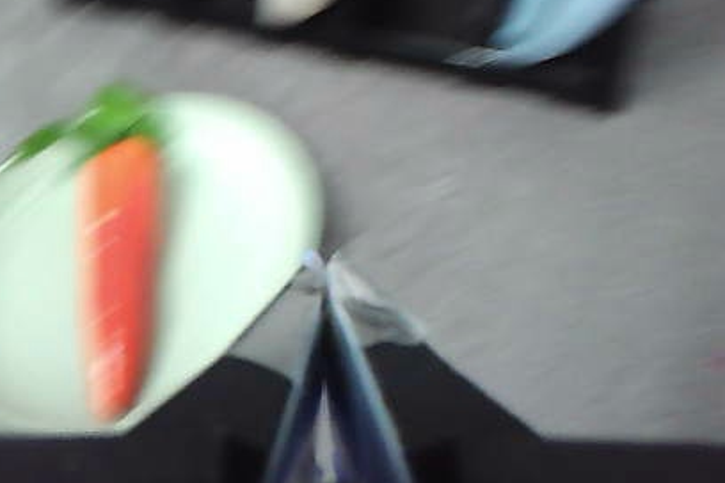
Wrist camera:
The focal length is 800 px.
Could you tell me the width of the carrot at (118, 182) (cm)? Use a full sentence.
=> The real-world width of the carrot at (118, 182) is close to 3.5 cm.
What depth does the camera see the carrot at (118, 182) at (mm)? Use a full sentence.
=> The distance from the camera to the carrot at (118, 182) is 418 mm.
